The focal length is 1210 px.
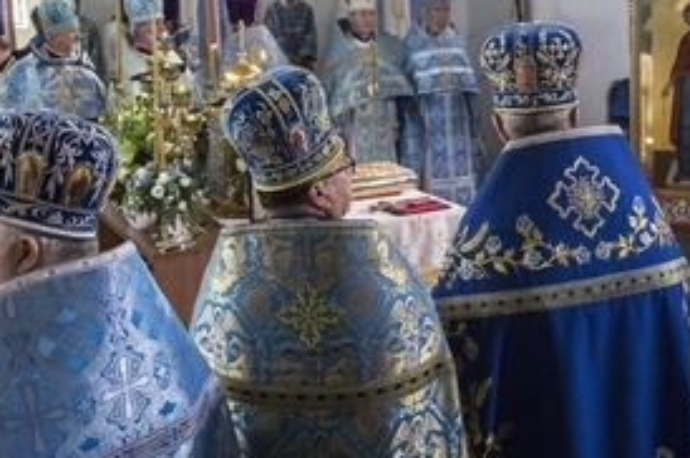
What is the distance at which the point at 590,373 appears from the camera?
2.87m

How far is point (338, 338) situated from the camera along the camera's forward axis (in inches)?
90.6

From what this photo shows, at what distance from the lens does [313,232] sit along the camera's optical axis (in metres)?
2.29

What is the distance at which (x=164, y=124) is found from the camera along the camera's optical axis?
16.8ft

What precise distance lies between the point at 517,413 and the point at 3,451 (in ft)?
4.57

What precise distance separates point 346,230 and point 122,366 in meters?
0.53

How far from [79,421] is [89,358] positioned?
3.9 inches

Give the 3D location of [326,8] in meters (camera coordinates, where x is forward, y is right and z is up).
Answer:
(15.92, -0.25, 2.93)

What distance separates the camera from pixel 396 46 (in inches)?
384

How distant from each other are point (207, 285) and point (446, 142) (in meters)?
7.41

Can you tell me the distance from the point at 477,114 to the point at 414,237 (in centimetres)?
490

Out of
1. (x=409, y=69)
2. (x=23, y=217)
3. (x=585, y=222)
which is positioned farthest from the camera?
(x=409, y=69)

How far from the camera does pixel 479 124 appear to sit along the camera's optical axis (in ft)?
33.5

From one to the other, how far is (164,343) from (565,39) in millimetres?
1319

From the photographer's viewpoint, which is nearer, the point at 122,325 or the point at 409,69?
the point at 122,325

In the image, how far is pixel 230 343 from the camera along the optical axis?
2.37 m

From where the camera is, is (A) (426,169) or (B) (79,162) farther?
(A) (426,169)

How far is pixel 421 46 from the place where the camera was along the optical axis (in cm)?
958

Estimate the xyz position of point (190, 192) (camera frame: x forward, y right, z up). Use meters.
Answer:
(5.06, -0.65, 0.15)

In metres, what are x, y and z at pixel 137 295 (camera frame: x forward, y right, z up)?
(2.03, -0.35, -0.11)

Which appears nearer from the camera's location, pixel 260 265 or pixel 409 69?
pixel 260 265

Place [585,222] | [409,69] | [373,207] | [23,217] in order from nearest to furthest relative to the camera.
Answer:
[23,217], [585,222], [373,207], [409,69]

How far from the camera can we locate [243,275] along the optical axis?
2338 millimetres
